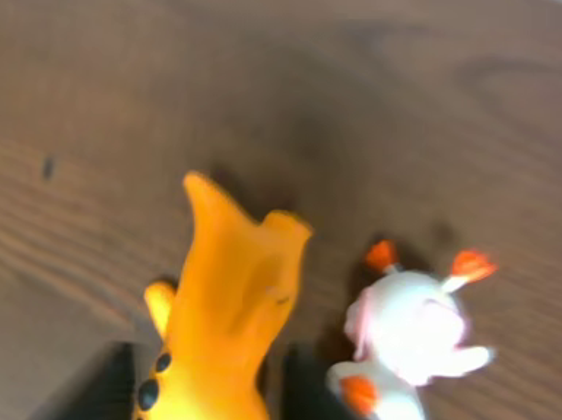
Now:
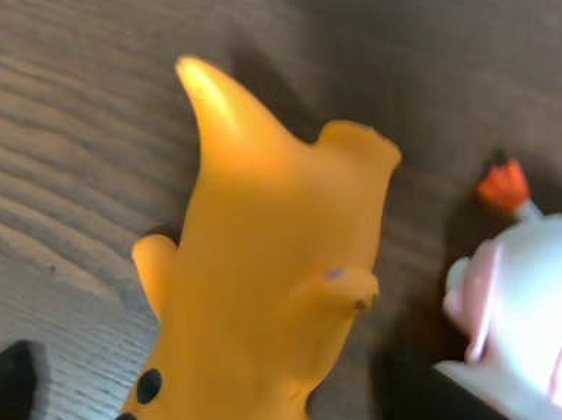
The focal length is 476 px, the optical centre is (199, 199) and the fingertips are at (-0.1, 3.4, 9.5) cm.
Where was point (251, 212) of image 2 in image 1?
[224, 262]
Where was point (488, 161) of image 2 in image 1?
[371, 240]
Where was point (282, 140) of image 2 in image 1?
[242, 224]
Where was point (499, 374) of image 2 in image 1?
[370, 364]
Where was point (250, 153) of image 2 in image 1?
[223, 232]
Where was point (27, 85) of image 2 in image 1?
[75, 181]
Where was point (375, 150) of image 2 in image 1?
[294, 229]
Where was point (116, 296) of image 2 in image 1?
[131, 327]
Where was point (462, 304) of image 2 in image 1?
[353, 327]
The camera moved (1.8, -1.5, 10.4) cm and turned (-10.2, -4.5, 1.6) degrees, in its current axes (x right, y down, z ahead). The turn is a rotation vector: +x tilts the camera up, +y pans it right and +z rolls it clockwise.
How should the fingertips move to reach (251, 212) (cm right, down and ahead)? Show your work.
Same point in image 1: (224, 262)
Lens distortion: small
Without the rotation = (224, 262) rotated by (10.2, 4.5, -1.6) degrees = (262, 176)
Shift in y = 176 - 212 = -36 px
Pixels from centre = 176 - 199 = -23 px
Depth = (focal length × move down - pixels from centre × move ahead) / shift = (476 × (-1.5) - (-23) × 10.4) / (-36) = (-714 - (-239.2)) / (-36) = -474.8 / (-36) = 13.2 cm
Right of the camera = (x - centre x) × depth / focal length = (251 - 199) × 13.2 / 476 = 1.4 cm
Down from the camera = (y - centre y) × depth / focal length = (212 - 199) × 13.2 / 476 = 0.4 cm
Offset = (right, down, depth) - fingertips = (1.4, 0.4, 13.2) - (-0.1, 3.4, 9.5) = (1.5, -3.0, 3.7) cm
If I closed now, would that point be between the fingertips? no
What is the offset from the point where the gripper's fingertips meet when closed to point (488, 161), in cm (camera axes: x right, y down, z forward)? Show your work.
Same point in image 1: (371, 240)
Lens distortion: small
Without the rotation = (371, 240) rotated by (10.2, 4.5, -1.6) degrees = (415, 149)
Shift in x = 415 - 488 = -73 px
Pixels from centre = 415 - 199 = 216 px
Depth = (focal length × move right - pixels from centre × move ahead) / shift = (476 × 1.8 - 216 × 10.4) / (-73) = (856.8 - 2246.4) / (-73) = -1389.6 / (-73) = 19.0 cm
Right of the camera ≈ 11.7 cm
Down from the camera ≈ -1.6 cm
Offset = (right, down, depth) - fingertips = (11.7, -1.6, 19.0) - (-0.1, 3.4, 9.5) = (11.8, -5.0, 9.5) cm
If I closed now, would that point be between the fingertips? no
